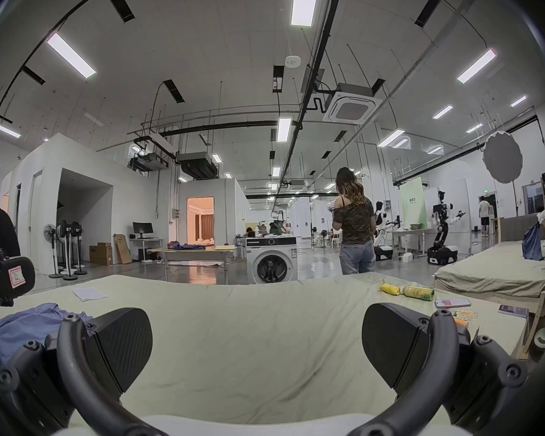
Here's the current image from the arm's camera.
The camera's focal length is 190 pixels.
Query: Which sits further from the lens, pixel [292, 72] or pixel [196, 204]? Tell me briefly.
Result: Pixel [196, 204], it's more distant.
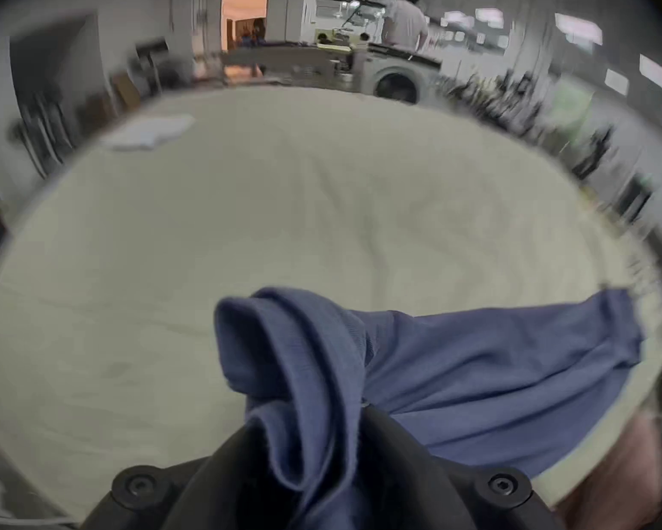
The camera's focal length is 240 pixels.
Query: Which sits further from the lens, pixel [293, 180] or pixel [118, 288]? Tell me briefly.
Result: Pixel [293, 180], it's more distant.
